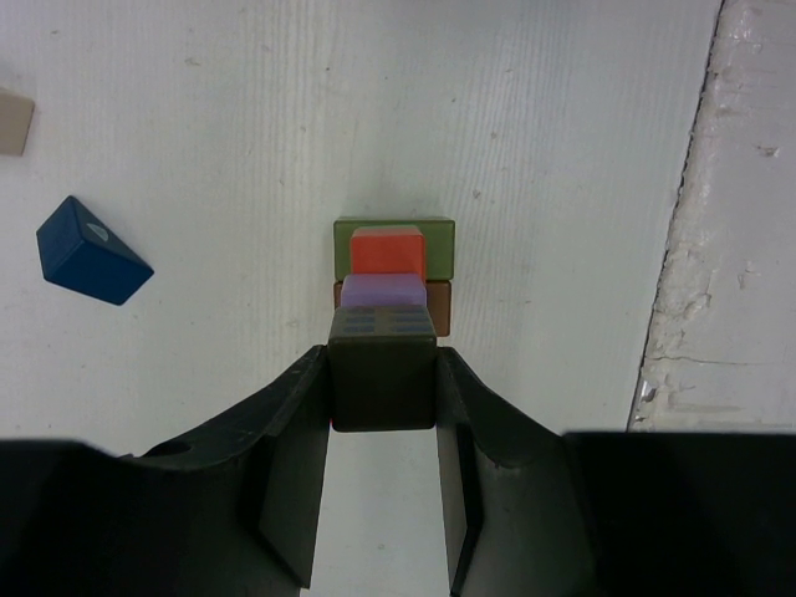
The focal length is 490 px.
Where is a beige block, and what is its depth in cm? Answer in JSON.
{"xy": [20, 112], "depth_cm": 23.8}
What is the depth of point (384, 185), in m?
0.260
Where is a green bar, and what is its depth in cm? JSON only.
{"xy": [438, 230], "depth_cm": 23.7}
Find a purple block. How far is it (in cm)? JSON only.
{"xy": [363, 289], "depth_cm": 18.0}
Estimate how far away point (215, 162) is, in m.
0.253
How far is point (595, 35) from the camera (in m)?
0.247
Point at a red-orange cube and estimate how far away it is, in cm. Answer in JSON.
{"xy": [382, 249], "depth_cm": 19.4}
